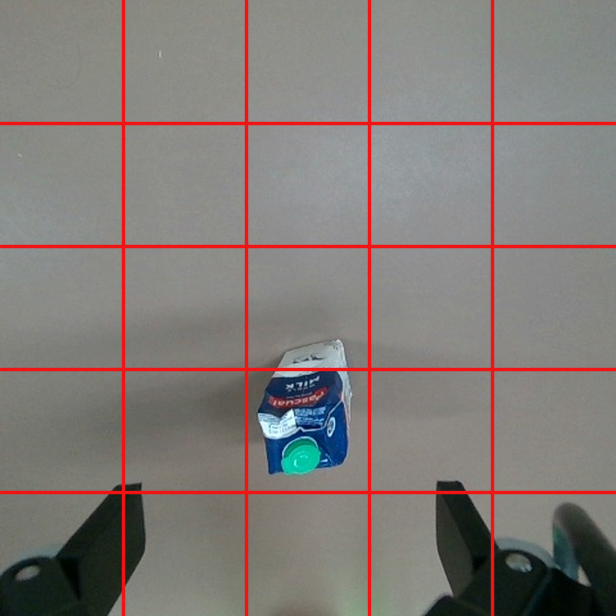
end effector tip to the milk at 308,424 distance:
269 millimeters.
